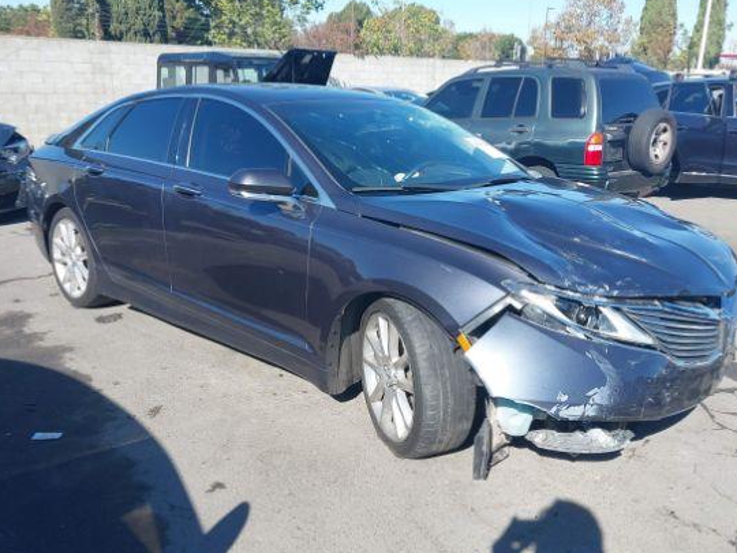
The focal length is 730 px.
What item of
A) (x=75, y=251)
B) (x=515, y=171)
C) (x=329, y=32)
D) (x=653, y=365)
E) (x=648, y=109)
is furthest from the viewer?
(x=329, y=32)

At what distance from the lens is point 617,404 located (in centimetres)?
290

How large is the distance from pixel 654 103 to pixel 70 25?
36.9 m

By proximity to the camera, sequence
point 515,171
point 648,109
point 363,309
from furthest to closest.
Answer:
point 648,109 → point 515,171 → point 363,309

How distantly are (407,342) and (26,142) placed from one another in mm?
7454

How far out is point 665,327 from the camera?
3030mm

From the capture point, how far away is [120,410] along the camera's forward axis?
3.92 meters

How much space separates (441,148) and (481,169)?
28cm

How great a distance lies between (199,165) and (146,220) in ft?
1.90

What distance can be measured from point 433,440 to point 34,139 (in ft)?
53.2

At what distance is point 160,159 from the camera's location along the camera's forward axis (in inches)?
182

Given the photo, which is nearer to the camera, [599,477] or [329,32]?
[599,477]

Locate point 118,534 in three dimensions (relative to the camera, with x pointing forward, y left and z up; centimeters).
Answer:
(288, 100, -103)

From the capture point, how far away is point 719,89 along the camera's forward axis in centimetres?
1064

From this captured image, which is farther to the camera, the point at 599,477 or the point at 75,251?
the point at 75,251

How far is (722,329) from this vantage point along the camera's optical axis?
3.23m

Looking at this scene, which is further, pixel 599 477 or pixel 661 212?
pixel 661 212

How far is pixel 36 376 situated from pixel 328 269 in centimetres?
208

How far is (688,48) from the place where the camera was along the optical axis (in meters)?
49.6

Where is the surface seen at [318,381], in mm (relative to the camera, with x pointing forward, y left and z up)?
(3728, 256, -539)

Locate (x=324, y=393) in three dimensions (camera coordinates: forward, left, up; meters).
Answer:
(4.17, 0.25, -0.67)

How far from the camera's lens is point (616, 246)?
322 cm

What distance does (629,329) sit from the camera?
2931 millimetres
